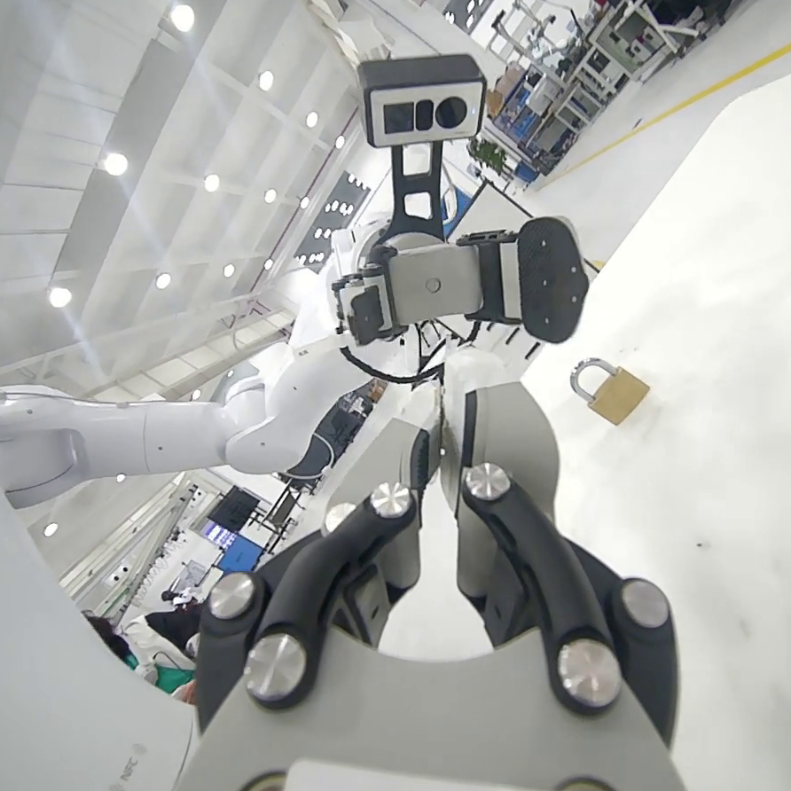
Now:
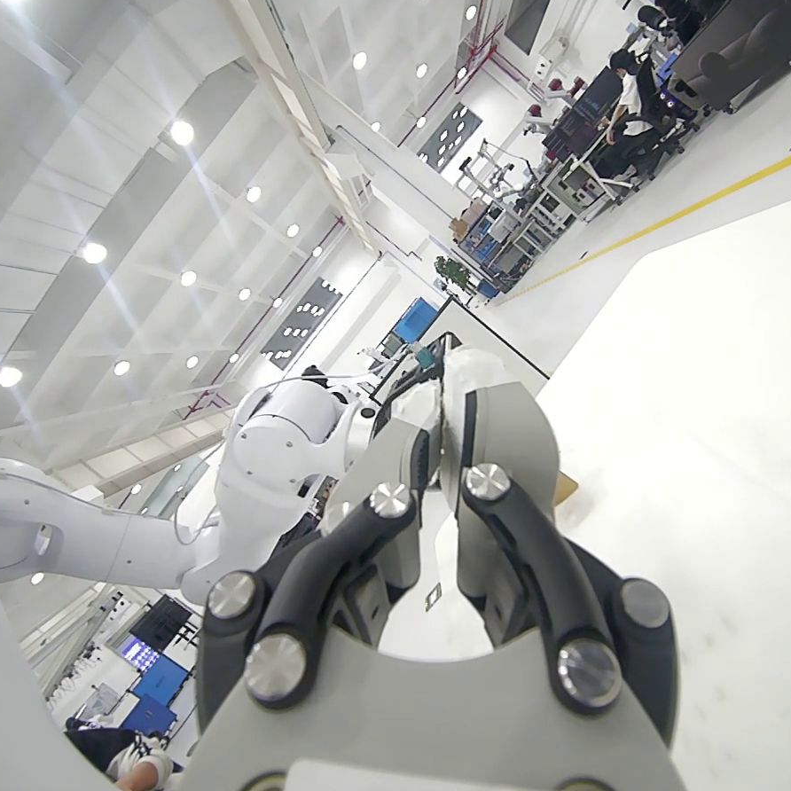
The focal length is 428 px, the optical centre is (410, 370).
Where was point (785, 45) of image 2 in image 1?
out of view
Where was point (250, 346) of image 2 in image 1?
[283, 250]
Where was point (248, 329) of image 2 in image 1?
[279, 233]
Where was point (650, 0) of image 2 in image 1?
out of view
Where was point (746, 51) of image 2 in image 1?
out of view
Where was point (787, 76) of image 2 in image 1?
out of view
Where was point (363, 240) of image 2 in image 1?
hidden
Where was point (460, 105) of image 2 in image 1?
out of view
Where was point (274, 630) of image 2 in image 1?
on the gripper
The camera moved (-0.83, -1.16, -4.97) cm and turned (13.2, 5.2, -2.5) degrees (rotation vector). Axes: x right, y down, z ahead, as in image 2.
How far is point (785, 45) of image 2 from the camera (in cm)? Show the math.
Same point in image 1: out of view, so can't triangulate
Depth ≈ 253.1 cm
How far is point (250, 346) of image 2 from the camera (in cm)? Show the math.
Same point in image 1: (283, 250)
Lens distortion: small
Without the rotation = (283, 250) rotated by (-13.2, -5.2, 2.5) degrees = (248, 343)
Parallax in y = 343 - 346 = -3 px, too small to triangulate
Depth ≈ 672.5 cm
